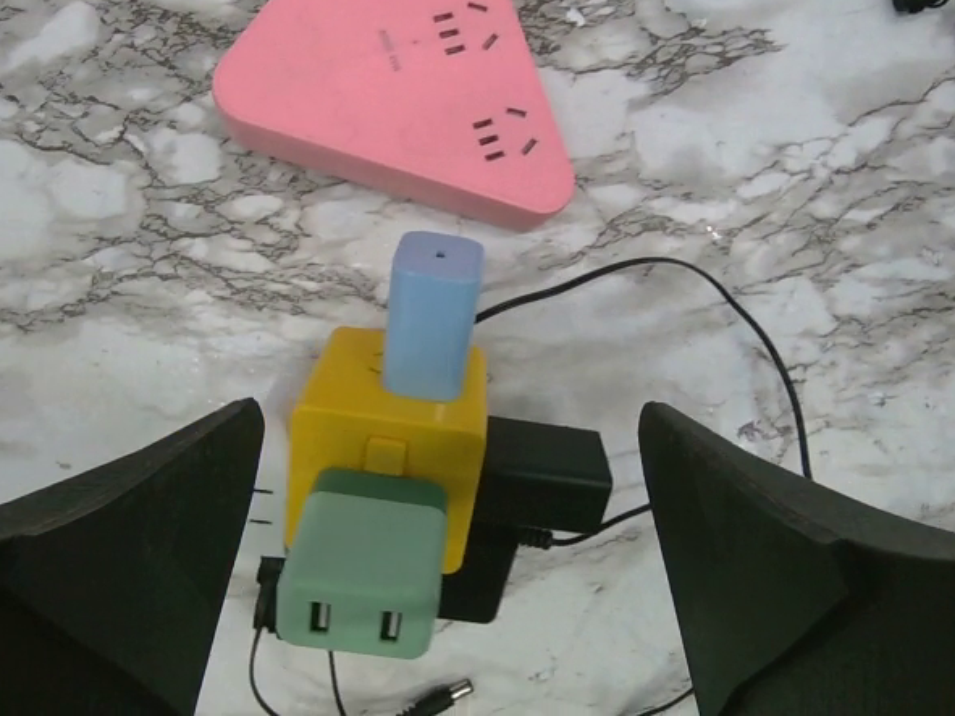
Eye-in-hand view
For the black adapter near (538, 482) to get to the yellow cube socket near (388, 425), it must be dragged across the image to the left.
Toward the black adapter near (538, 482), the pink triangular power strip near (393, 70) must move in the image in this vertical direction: down.
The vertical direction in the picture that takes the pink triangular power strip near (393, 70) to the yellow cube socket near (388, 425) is down.
